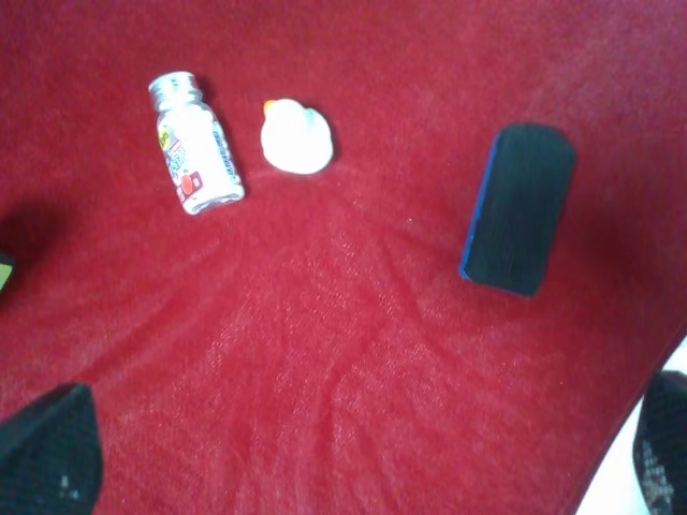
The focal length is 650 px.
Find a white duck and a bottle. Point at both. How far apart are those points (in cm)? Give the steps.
White duck: at (296, 134), depth ≈ 42.1 cm
Bottle: at (191, 138), depth ≈ 41.4 cm
Gap in the image plane ≈ 6.6 cm
Depth gap = 42.1 - 41.4 = 0.7 cm
Straight-line distance = √(gap in the image plane² + depth gap²) = √(6.6² + 0.7²) = 6.6 cm
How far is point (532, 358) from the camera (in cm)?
45.6
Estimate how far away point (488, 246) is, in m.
0.450
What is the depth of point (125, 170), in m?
0.439
